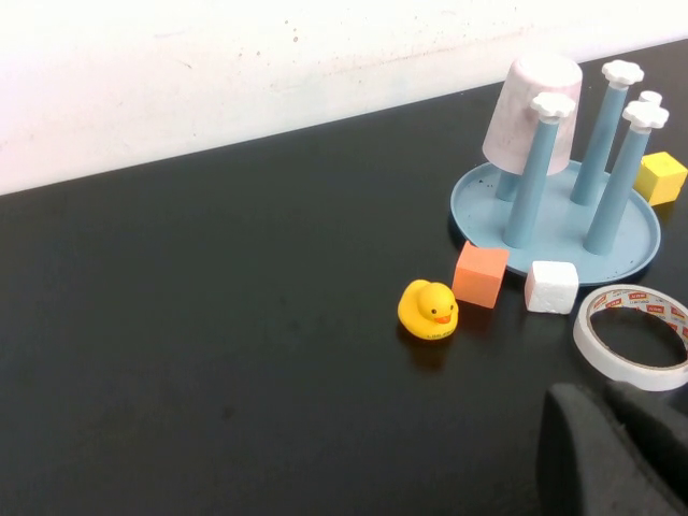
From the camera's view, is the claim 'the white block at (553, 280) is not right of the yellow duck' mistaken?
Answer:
yes
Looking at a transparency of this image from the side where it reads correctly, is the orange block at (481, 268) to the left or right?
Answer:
right
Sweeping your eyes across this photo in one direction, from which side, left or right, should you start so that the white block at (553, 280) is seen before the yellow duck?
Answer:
right
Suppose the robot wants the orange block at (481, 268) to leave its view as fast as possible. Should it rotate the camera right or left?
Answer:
left
